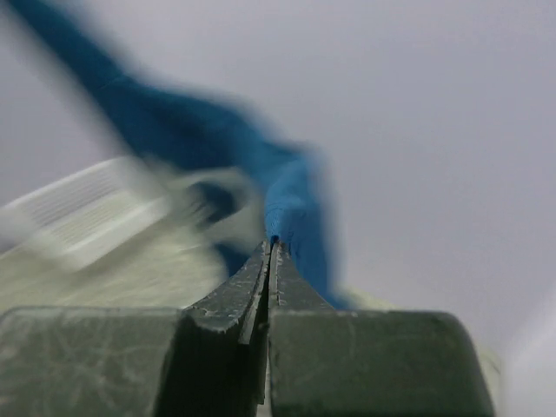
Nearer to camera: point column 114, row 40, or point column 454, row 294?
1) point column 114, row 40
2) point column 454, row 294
2)
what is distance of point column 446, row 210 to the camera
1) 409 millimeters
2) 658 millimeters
2)
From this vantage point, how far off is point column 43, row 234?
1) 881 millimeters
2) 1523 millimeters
1)
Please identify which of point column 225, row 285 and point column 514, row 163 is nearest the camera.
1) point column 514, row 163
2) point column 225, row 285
2)
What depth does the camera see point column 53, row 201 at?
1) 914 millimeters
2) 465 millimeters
1)
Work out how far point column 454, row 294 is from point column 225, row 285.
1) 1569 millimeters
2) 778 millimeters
2)
